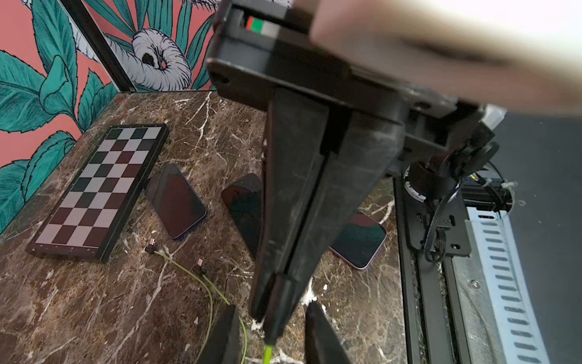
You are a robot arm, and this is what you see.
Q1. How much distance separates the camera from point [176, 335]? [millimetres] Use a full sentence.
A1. From the viewpoint of this photo, point [176, 335] is 351 millimeters away.

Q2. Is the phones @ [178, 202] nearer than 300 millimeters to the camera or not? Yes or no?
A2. No

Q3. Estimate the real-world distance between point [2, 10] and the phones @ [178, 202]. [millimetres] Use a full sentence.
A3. The actual distance between point [2, 10] and the phones @ [178, 202] is close to 525 millimeters.

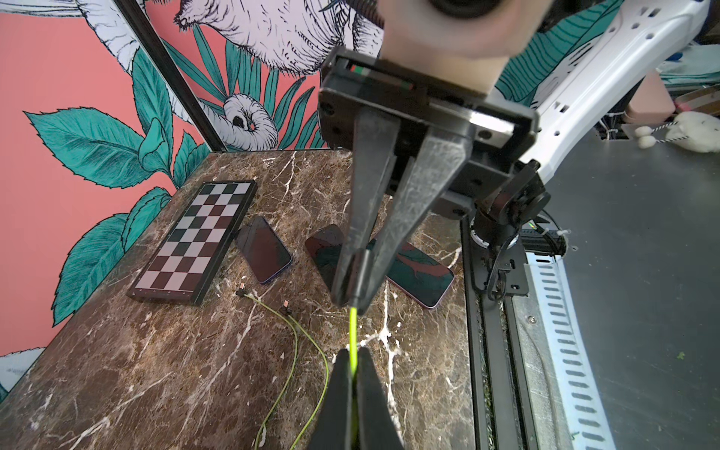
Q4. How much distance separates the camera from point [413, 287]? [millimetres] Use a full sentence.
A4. From the viewpoint of this photo, point [413, 287] is 391 millimeters away.

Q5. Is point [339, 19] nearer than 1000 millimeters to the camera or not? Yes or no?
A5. Yes

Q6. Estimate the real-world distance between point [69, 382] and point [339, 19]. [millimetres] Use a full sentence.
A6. The actual distance between point [69, 382] and point [339, 19] is close to 763 millimeters.

